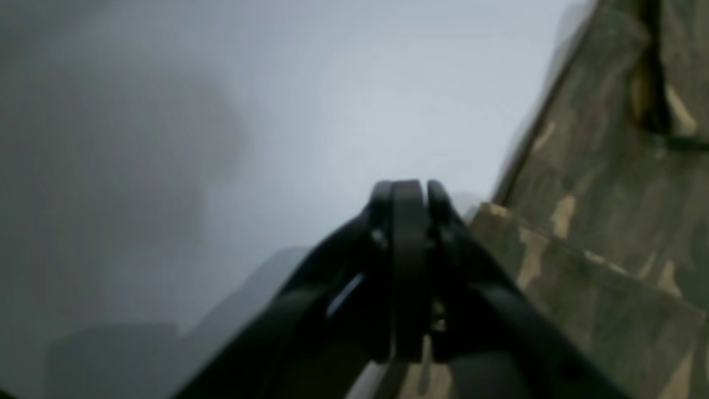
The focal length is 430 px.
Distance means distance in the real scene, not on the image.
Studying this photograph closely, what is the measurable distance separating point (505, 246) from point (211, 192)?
0.128 m

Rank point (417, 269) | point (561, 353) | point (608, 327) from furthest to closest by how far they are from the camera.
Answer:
point (608, 327)
point (417, 269)
point (561, 353)

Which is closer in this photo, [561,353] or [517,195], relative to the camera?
[561,353]

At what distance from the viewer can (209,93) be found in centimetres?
20.5

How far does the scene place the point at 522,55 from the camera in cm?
19.6

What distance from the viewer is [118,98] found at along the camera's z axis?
0.208 metres

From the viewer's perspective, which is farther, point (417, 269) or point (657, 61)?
point (657, 61)

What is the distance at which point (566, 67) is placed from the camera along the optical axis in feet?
0.632

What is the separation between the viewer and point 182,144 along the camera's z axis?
200 mm

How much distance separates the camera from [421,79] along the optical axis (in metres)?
0.197

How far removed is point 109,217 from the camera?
7.69 inches

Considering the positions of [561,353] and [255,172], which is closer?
[561,353]

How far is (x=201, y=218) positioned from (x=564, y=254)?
0.156m

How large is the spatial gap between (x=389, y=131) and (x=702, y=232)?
0.145 meters

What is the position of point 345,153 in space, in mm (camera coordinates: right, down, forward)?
(-3, -20, 193)

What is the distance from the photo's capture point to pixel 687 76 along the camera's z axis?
176 mm

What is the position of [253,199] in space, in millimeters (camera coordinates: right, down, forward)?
(-43, 0, 192)

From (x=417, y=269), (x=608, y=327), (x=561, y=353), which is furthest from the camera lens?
(x=608, y=327)

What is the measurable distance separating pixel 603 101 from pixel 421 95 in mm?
83

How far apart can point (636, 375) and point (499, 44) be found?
0.515 ft

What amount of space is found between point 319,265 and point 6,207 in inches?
7.12

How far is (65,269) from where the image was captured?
192mm

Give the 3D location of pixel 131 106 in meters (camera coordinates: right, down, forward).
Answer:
(-0.098, -0.041, 0.206)
